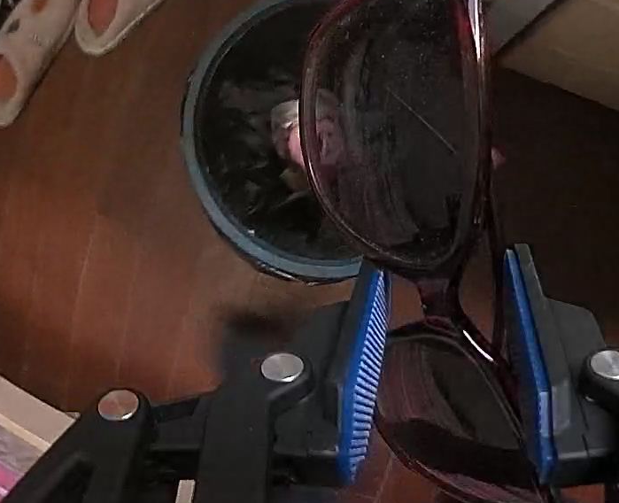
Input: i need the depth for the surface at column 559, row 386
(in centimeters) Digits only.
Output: 7.5
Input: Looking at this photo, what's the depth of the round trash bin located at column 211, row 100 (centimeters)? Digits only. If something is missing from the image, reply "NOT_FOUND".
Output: 51.2
